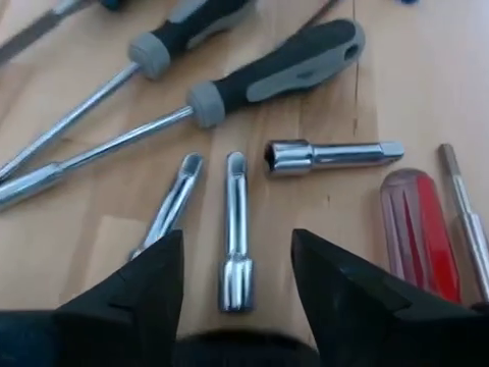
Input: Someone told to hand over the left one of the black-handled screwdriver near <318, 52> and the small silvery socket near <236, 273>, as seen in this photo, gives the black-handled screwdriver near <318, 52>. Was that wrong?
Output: Yes.
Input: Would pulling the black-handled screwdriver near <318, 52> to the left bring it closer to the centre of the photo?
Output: Yes.
